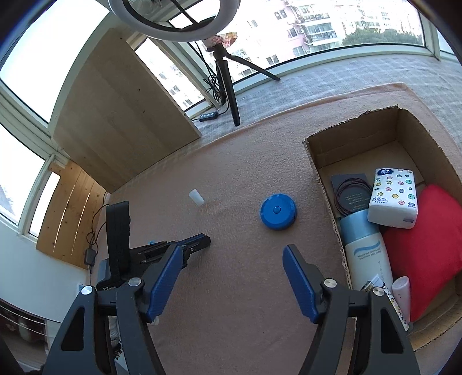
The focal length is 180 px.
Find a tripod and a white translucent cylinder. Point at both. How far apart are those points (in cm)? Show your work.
Tripod: at (228, 78), depth ≈ 32.4 cm
White translucent cylinder: at (196, 197), depth ≈ 32.4 cm
Offset in the image plane ≈ 26.8 cm
Depth offset = 32.4 - 32.4 = 0.0 cm
Distance = √(offset in the image plane² + depth offset²) = √(26.8² + 0.0²) = 26.8 cm
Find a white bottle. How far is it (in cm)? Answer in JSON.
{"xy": [368, 260], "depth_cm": 12.7}
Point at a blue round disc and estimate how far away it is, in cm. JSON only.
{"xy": [278, 211], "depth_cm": 22.9}
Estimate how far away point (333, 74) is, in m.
0.304
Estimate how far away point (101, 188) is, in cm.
71.9
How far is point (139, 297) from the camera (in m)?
0.063
